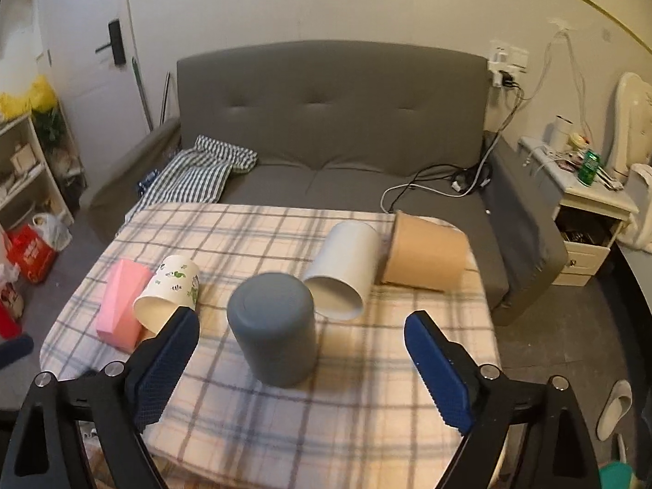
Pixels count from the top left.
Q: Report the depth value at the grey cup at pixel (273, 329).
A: 0.190 meters
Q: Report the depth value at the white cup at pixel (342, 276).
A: 0.264 meters
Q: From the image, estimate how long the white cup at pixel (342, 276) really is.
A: 0.117 meters
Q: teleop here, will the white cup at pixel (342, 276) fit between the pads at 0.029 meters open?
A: nope
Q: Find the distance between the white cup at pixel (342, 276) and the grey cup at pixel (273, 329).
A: 0.098 meters
